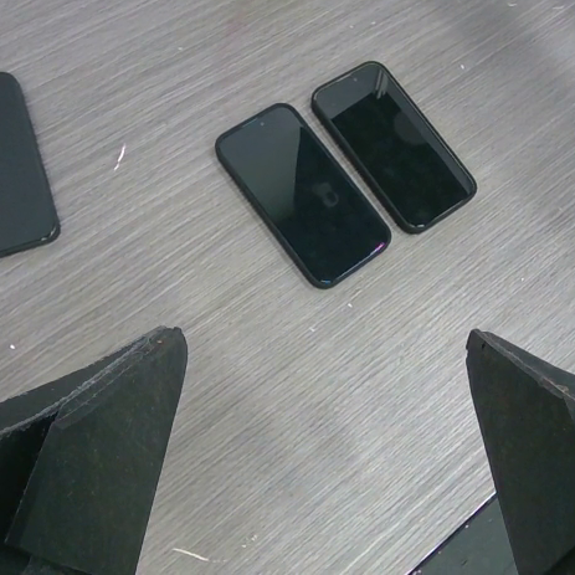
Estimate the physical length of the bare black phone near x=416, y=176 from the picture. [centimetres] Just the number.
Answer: 14.9
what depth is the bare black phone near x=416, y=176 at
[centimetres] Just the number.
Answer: 39.7
